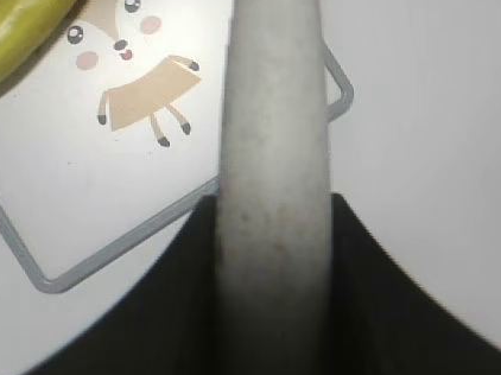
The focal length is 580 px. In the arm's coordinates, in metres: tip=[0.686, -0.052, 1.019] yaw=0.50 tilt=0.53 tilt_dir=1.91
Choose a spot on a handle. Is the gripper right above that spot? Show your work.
Handle: pixel (271, 94)
Where the gripper would land: (273, 241)
Error right in the picture ≈ -0.004 m
Error up in the picture ≈ 0.026 m
Picture right, in the arm's axes = (cos(yaw), sin(yaw)) = (cos(0.50), sin(0.50)) = (0.878, 0.479)
Picture up, in the arm's axes = (-sin(yaw), cos(yaw)) = (-0.479, 0.878)
Move = error right × picture right + error up × picture up = -0.004 × (0.878, 0.479) + 0.026 × (-0.479, 0.878) = (-0.016, 0.021) m
Target = tip + move = (0.686, -0.052) + (-0.016, 0.021) = (0.670, -0.031) m
Distance to move = √((-0.016)² + 0.021²) = 0.026 m
Lined up (within 0.02 m)? 0.026 ≥ 0.02, so no
